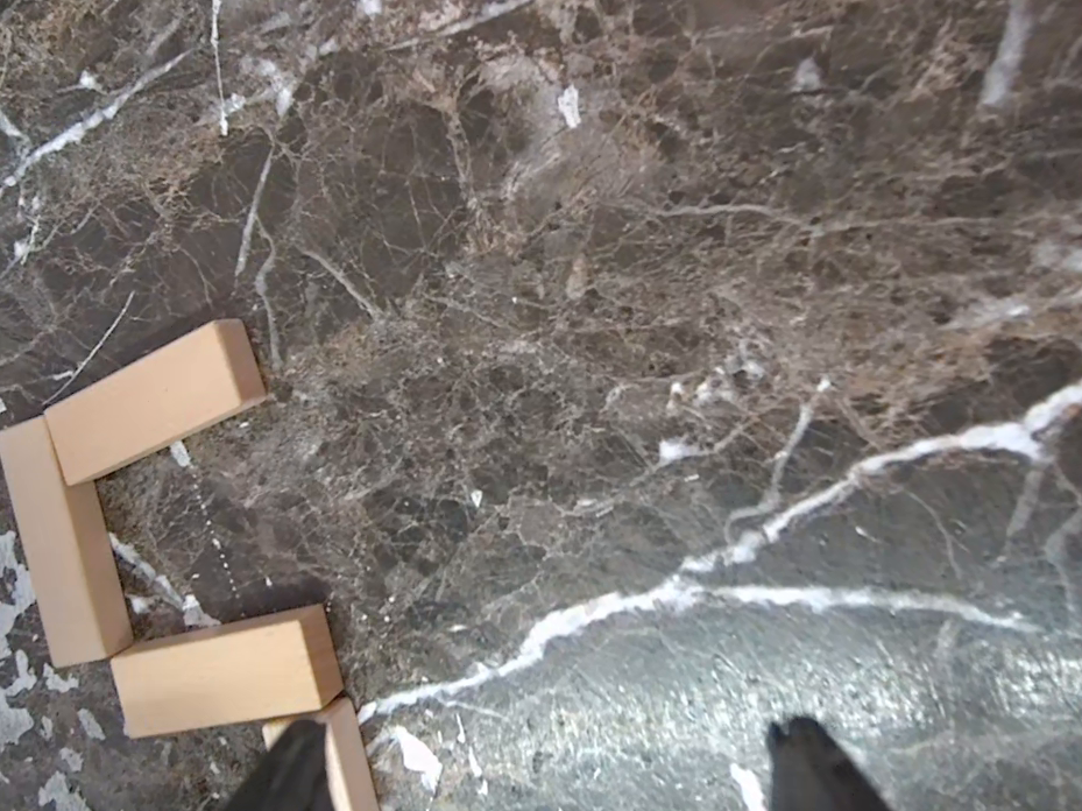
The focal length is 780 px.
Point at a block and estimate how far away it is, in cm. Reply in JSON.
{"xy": [193, 382], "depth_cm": 27.3}
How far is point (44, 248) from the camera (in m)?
0.311
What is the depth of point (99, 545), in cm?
30.5
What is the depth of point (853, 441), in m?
0.215
